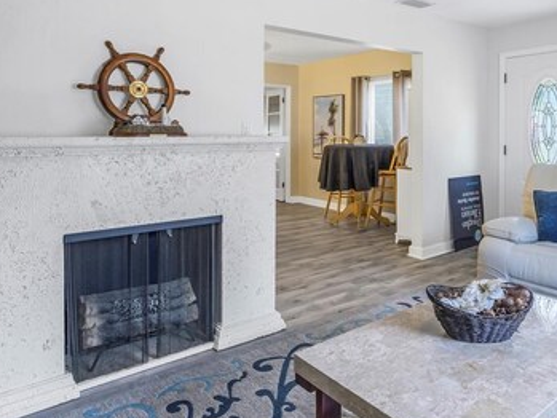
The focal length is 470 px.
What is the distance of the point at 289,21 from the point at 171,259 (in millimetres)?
1861

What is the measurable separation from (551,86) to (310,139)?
414 centimetres

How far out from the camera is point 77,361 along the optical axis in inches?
102

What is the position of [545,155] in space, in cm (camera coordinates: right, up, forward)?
(270, 54, 443)

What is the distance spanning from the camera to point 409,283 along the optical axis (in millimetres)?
3812

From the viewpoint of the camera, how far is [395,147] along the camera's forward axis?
19.4ft

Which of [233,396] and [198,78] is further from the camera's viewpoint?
[198,78]

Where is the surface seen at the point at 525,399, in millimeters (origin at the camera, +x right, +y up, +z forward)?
(706, -538, 1315)

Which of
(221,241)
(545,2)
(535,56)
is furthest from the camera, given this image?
(535,56)

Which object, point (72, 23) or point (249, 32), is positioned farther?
point (249, 32)

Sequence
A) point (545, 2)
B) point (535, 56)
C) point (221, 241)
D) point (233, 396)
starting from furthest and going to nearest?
point (535, 56) > point (545, 2) > point (221, 241) > point (233, 396)

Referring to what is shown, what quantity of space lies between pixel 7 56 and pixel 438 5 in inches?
130

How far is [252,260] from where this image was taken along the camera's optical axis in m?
2.99

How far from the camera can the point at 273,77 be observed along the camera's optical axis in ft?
25.6

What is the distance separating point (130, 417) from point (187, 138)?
53.1 inches

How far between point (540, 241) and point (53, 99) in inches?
121

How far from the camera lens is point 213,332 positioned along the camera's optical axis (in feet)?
9.54

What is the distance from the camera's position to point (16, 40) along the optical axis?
2.44 m

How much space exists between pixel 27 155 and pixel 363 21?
8.87 ft

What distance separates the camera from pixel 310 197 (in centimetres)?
795

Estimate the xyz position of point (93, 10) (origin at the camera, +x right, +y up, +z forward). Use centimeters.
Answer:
(-100, 109, 260)

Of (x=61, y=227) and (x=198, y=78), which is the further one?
(x=198, y=78)

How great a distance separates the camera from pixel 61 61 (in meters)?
2.56
